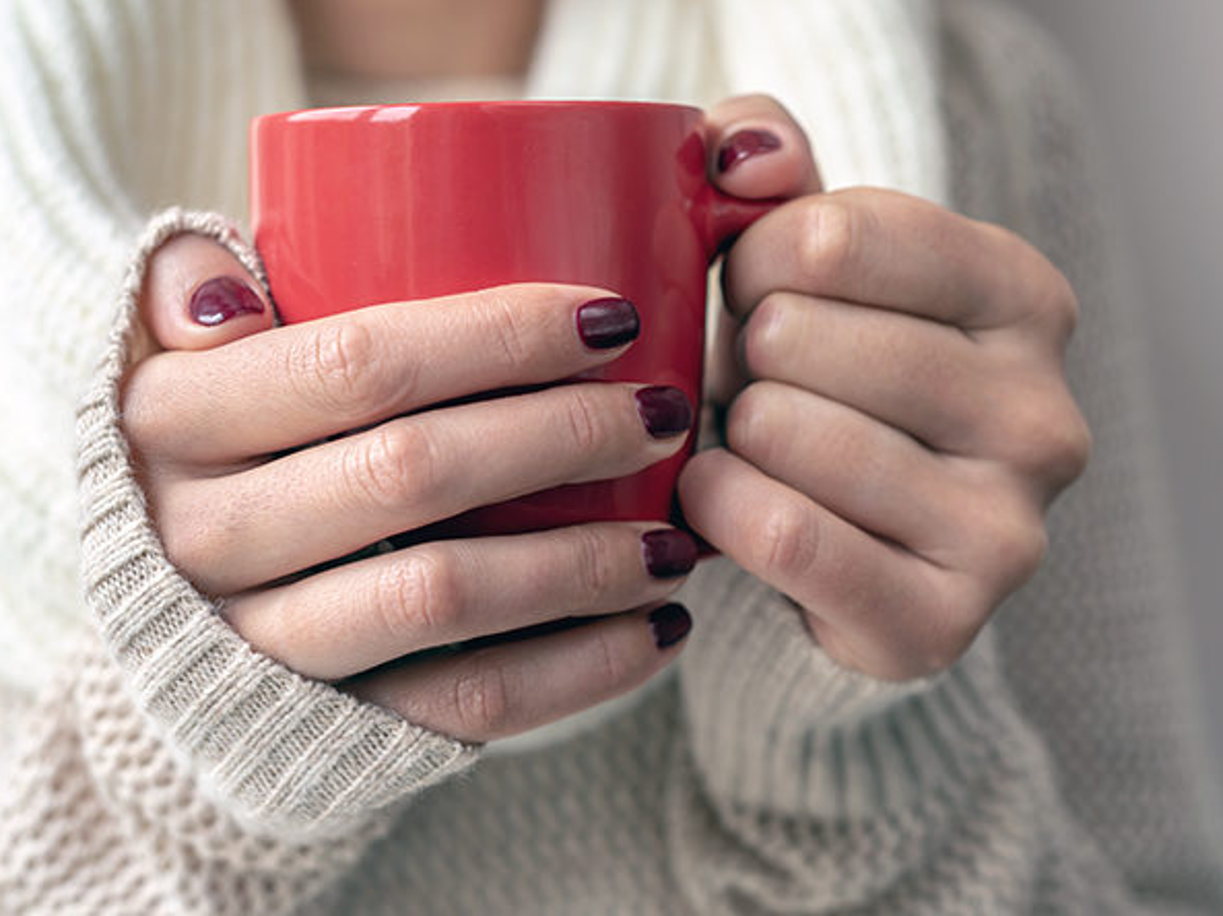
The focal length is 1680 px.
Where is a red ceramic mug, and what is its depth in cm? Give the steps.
Location: (506, 234)
Endpoints: (250, 147), (704, 308)
Size in the image = sqrt((704 - 250)**2 + (308 - 147)**2) = 482 px
Real size ~ 8.9 cm
Depth = focal length * real size / size in the image = 1680 * 8.9 / 482 = 31.0 cm
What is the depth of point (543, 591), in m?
0.306
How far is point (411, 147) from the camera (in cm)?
30.2
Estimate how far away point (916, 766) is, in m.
0.445
